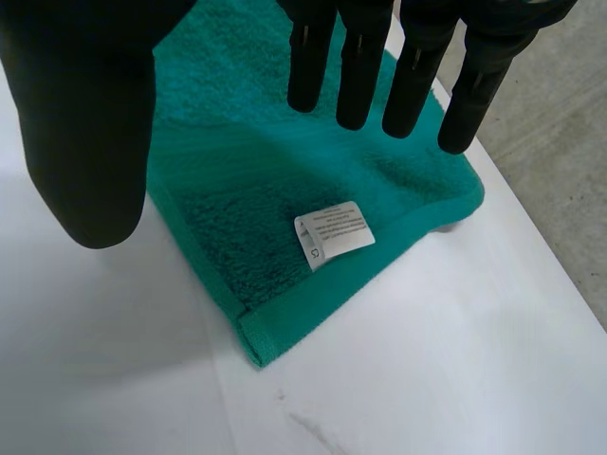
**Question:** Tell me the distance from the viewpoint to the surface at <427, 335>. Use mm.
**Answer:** 208 millimeters.

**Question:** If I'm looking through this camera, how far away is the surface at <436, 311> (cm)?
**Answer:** 22.5 centimeters.

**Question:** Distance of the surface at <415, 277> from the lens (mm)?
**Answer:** 229 millimeters.

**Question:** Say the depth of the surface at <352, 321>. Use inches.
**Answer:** 6.8 inches.

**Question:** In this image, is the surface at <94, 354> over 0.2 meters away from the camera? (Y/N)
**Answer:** N.

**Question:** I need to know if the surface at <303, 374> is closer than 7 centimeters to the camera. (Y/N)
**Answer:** N.

